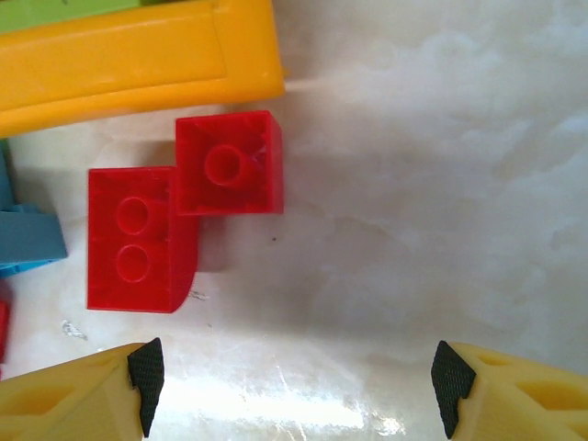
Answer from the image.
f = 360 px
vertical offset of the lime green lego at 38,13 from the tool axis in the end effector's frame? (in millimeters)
83 up
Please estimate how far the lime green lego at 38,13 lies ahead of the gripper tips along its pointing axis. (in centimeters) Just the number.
6.1
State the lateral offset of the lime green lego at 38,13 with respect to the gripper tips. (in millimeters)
80 to the left
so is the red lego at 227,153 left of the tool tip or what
Yes.
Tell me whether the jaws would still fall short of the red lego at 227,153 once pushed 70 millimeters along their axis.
No.
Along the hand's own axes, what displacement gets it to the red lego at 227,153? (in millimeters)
22 to the left / 43 up / 45 forward
